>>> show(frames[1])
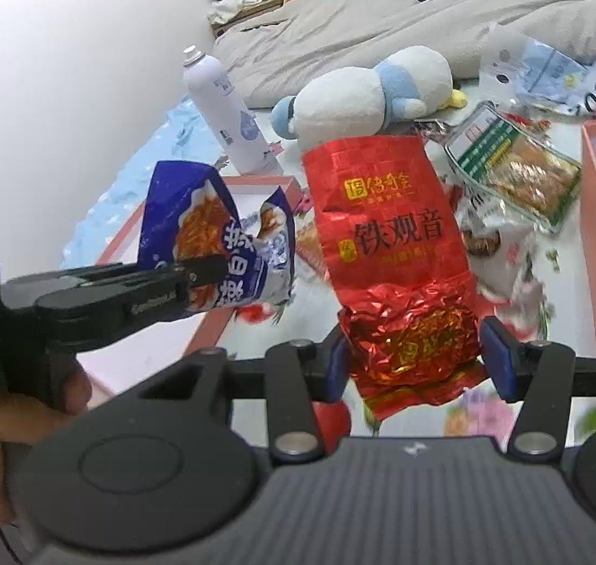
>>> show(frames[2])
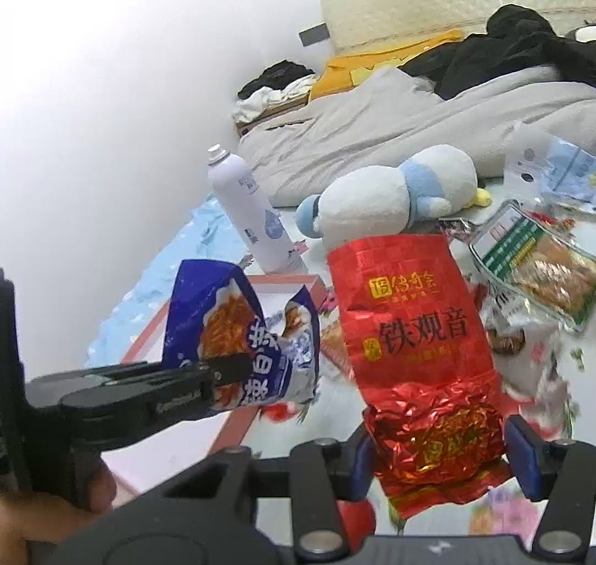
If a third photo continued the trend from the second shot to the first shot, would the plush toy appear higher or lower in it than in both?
higher
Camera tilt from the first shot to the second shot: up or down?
up
